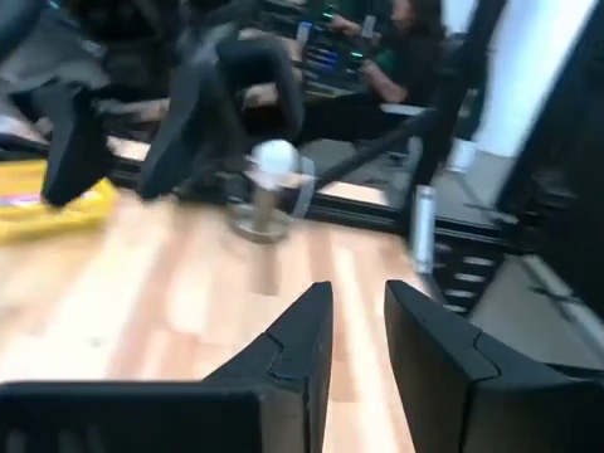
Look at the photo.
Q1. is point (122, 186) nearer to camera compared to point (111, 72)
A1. No.

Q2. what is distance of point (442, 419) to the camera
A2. Roughly 2.7 inches.

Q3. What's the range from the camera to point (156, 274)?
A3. Roughly 20.8 inches.

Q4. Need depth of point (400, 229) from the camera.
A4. Roughly 29.6 inches.

